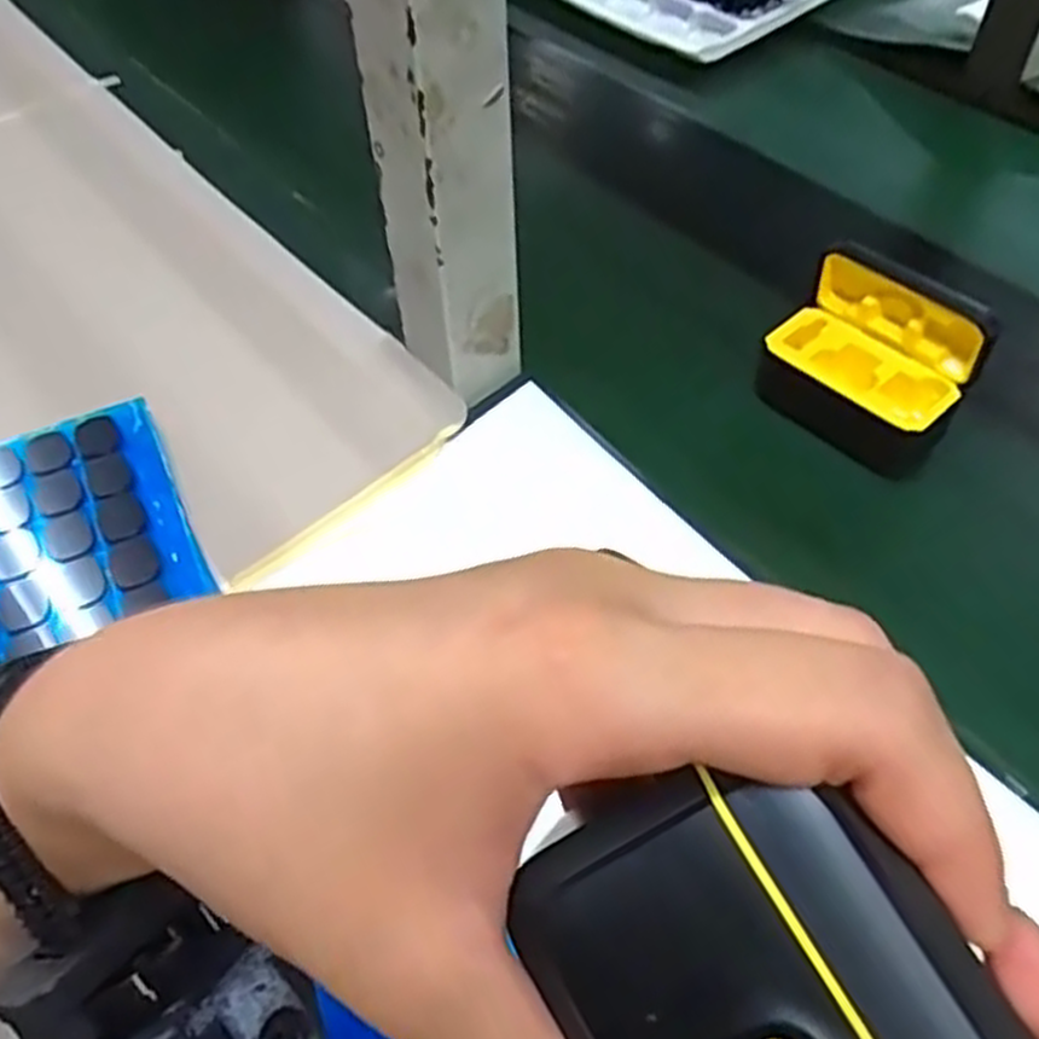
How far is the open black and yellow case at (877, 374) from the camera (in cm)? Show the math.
Edges: (775, 326), (945, 432)
Real size ≈ 9.2 cm
Size in pixels = √((945 - 775)² + (432 - 326)²) = 200 px
Focal length ≈ 940 px
Depth = focal length · real size / size in pixels = 940 · 9.2 / 200 = 43.2 cm
